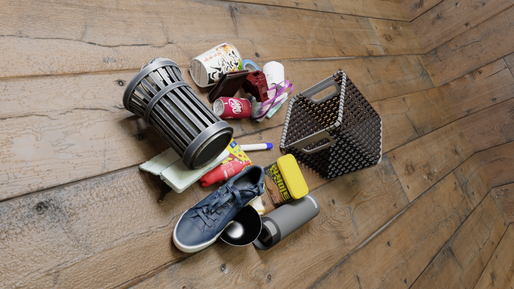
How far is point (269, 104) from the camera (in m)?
1.136
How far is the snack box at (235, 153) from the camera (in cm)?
105.3
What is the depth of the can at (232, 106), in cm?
112.1
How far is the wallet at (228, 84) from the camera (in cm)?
110.4
